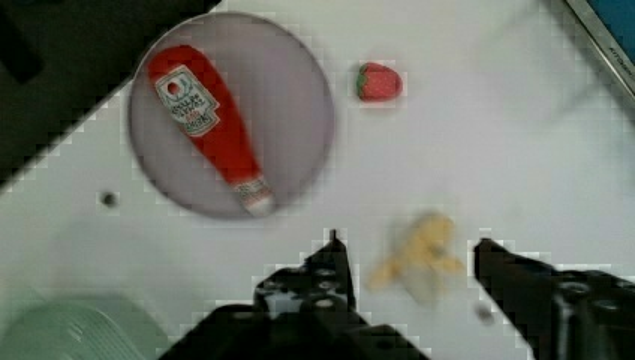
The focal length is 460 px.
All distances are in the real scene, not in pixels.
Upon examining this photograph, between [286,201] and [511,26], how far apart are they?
1.152 feet

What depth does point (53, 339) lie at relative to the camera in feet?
1.654

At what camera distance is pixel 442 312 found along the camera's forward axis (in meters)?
0.568

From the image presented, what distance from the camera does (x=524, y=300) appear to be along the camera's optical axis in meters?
0.141

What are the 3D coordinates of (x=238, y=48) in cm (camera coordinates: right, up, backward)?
(-10.0, 14.7, -54.1)

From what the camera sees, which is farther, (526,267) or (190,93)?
(190,93)

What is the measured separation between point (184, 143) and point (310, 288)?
44.9 centimetres

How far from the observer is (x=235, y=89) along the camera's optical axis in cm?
53.9

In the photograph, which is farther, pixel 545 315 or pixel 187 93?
pixel 187 93

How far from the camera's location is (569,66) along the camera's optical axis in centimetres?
58.0

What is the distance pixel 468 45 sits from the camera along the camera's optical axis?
0.569 meters

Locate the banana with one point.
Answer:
[420, 255]

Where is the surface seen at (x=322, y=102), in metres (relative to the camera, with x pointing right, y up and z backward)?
(-0.002, 0.086, -0.553)

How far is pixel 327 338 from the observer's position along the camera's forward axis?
9.3 centimetres

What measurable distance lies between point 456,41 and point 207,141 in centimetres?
32.2

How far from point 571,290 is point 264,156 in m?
0.443

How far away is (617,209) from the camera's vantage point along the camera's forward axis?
585mm

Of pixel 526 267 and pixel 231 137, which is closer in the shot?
pixel 526 267
